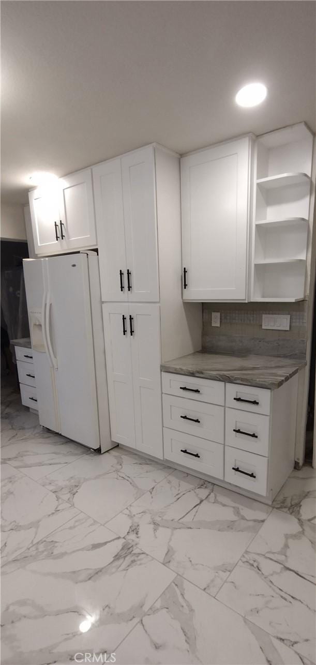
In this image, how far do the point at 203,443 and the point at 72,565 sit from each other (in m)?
1.06

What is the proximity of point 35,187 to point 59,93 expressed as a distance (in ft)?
5.10

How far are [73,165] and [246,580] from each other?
2.88m

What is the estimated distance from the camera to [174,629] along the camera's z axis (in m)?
1.34

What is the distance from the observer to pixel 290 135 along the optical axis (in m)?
1.96

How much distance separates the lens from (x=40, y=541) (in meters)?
1.83

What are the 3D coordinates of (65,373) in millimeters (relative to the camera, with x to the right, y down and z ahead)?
(-820, 360, 2768)

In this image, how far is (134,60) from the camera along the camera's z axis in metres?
1.29

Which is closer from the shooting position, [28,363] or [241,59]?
[241,59]

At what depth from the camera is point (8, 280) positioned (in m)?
4.29

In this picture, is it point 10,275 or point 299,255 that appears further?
point 10,275

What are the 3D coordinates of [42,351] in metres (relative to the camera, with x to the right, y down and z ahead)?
(-1.08, 0.18, 2.93)

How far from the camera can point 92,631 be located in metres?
1.34

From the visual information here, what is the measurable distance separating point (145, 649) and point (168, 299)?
1.86m

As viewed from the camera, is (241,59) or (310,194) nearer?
(241,59)

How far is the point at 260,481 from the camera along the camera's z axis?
6.43 ft

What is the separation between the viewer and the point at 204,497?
213cm

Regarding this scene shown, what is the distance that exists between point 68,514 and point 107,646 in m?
0.84

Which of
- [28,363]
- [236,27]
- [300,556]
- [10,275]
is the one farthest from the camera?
[10,275]

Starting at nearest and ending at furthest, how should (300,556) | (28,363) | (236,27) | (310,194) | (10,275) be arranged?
1. (236,27)
2. (300,556)
3. (310,194)
4. (28,363)
5. (10,275)

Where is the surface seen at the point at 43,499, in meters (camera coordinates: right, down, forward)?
(-0.80, 1.18, 2.20)

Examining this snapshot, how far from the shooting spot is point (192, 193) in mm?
2277

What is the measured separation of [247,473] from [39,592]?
4.28 feet
